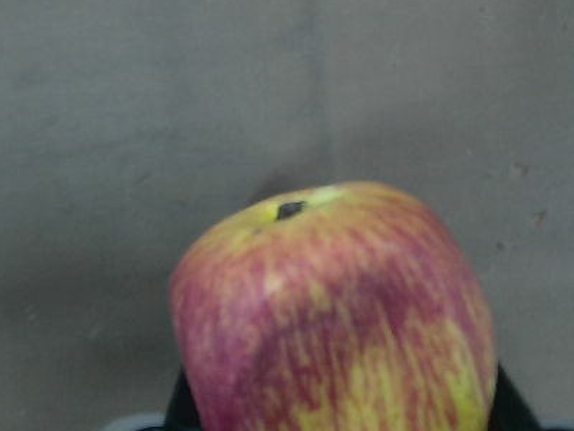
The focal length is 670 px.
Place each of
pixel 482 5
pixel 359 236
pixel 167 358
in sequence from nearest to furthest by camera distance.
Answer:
pixel 359 236, pixel 482 5, pixel 167 358

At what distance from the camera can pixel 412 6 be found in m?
0.171

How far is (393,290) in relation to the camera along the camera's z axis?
0.126 metres

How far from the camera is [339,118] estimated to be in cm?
17.8

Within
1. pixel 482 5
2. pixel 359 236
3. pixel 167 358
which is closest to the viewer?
pixel 359 236

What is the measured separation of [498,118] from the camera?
17.8cm

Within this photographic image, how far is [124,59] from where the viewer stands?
174mm

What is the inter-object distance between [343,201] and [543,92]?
72 mm

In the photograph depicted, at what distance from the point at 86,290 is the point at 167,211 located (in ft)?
0.108

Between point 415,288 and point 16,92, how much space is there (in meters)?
0.118

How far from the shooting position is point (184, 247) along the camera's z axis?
0.614ft

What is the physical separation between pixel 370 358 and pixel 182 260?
0.153 feet

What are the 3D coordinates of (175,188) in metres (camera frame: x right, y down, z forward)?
(-0.030, -0.007, 0.183)

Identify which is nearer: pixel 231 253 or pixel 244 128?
pixel 231 253

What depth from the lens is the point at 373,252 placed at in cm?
12.9

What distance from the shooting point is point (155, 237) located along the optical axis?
0.611 ft

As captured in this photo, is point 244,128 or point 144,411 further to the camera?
point 144,411

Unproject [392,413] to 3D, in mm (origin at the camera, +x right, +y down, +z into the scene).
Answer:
(18, 34, 120)

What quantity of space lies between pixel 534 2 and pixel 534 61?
1.5 cm

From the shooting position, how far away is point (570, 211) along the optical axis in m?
0.184

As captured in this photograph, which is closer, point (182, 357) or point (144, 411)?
point (182, 357)

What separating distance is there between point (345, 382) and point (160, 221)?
84 millimetres

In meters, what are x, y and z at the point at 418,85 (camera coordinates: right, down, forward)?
(0.035, -0.034, 0.176)
